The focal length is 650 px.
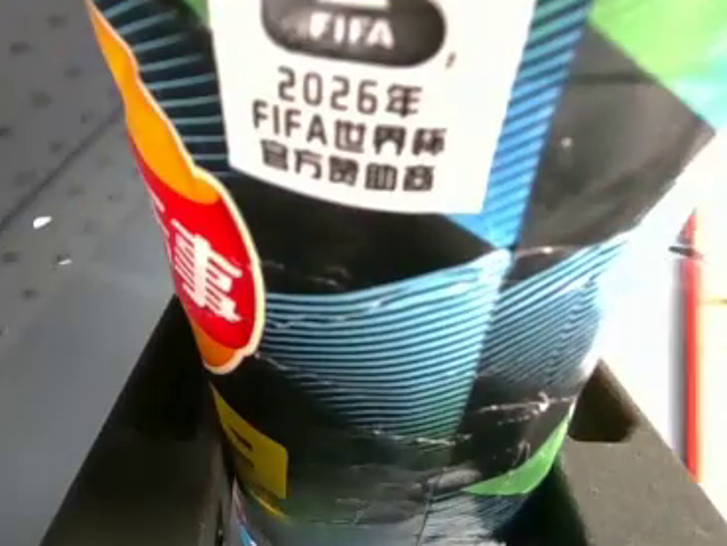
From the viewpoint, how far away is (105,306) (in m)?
0.31

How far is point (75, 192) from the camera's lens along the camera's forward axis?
12.85 inches

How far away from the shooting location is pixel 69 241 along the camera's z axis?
32.8cm

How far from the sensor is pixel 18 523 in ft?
0.77

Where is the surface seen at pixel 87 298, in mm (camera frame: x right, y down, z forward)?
(-138, 13, 314)

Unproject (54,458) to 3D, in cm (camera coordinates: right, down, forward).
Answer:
(-12.7, 7.6, 25.4)

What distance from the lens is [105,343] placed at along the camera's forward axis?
29.5cm

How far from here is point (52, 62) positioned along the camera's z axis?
0.29 m

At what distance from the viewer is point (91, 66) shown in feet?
1.03

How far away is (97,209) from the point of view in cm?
34.6

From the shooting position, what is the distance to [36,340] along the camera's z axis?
0.29 meters
